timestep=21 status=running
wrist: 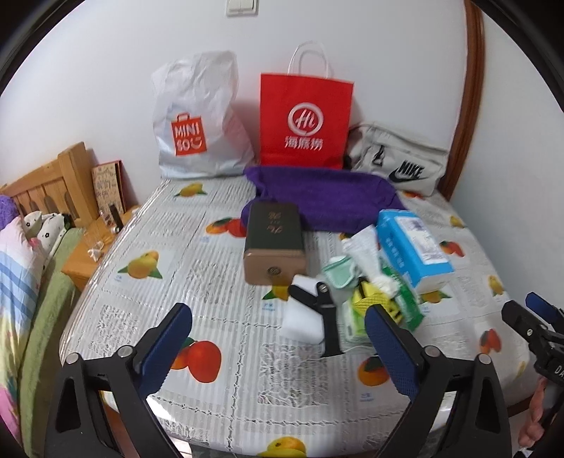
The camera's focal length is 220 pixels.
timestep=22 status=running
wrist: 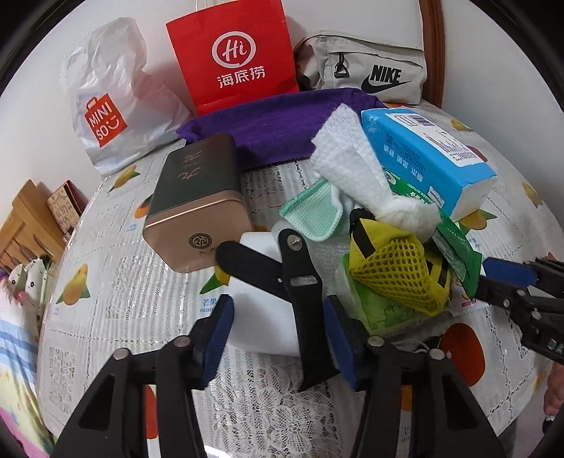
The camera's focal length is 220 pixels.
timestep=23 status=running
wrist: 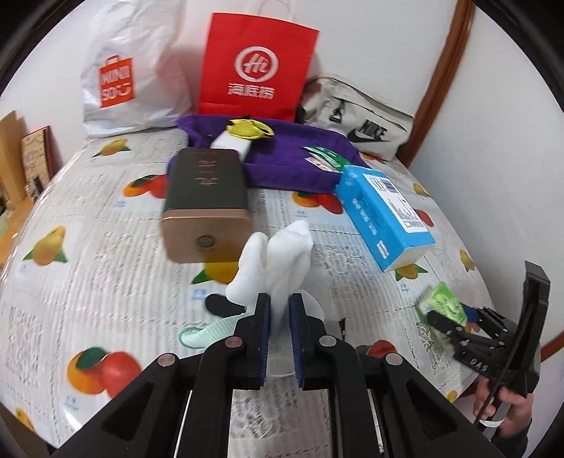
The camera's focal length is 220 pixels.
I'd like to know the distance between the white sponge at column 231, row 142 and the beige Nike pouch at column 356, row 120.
I get 33.9cm.
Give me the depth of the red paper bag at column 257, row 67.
Approximately 33.3cm.
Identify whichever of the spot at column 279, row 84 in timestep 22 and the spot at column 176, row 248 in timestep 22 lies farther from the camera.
My answer is the spot at column 279, row 84 in timestep 22.
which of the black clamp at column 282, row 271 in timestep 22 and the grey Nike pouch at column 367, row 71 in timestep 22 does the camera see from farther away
The grey Nike pouch.
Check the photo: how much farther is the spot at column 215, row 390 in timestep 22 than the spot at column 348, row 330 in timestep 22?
The gap is 3.6cm.
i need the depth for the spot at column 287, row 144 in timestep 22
It's roughly 23.1cm from the lens.
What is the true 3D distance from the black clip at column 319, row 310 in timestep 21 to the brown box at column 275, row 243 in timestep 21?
roughly 10.0cm
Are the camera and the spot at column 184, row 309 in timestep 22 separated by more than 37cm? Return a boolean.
false
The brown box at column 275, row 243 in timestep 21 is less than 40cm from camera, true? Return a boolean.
true
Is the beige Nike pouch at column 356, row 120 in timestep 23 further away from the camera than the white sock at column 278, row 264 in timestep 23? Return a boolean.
true
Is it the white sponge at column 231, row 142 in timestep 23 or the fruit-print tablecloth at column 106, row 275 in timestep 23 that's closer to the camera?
That would be the fruit-print tablecloth.
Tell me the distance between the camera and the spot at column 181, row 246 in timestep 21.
Close to 34.7cm.
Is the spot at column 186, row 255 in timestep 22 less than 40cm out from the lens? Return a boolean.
true
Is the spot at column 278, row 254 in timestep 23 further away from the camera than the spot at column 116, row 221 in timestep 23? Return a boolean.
false
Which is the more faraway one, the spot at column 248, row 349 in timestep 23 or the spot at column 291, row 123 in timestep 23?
The spot at column 291, row 123 in timestep 23, by depth.
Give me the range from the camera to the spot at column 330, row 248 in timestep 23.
Somewhere near 26.1cm.
